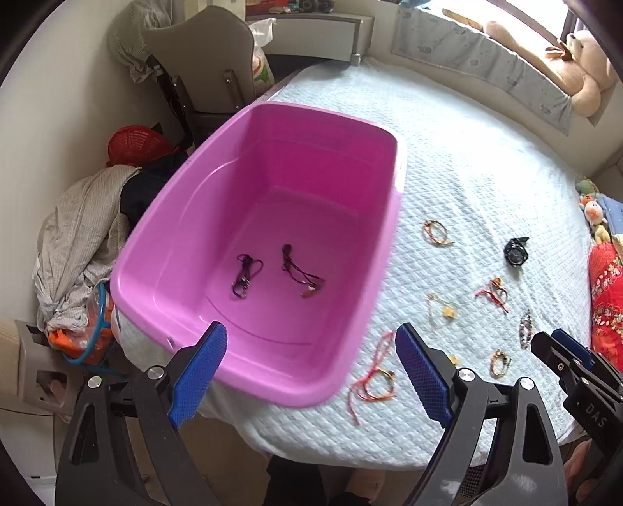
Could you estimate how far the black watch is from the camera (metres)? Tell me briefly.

It's 0.402 m away.

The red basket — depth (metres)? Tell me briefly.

0.697 m, roughly.

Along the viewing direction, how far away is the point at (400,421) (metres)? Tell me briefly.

Approximately 0.294 m.

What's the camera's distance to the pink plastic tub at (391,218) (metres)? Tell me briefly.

Around 0.225 m.

